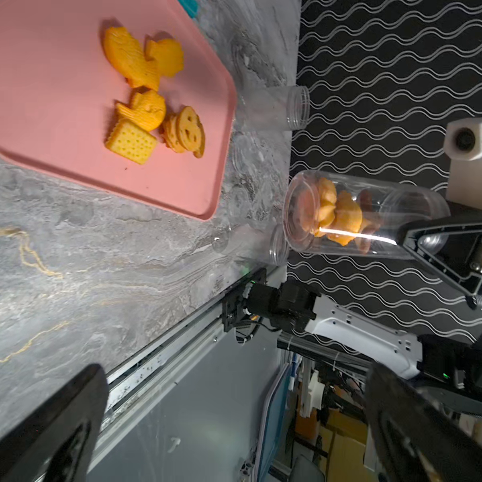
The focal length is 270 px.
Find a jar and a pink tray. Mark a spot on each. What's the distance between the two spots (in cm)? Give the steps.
Jar: pixel (346, 215), depth ≈ 22.4 cm
Pink tray: pixel (44, 89), depth ≈ 20.9 cm
Gap in the image plane ≈ 25.7 cm
Depth gap = 22.4 − 20.9 = 1.5 cm
Straight-line distance = √(gap in the image plane² + depth gap²) = √(25.7² + 1.5²) = 25.7 cm
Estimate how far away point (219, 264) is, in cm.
48.2
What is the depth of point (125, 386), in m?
0.323
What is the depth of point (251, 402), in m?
0.711
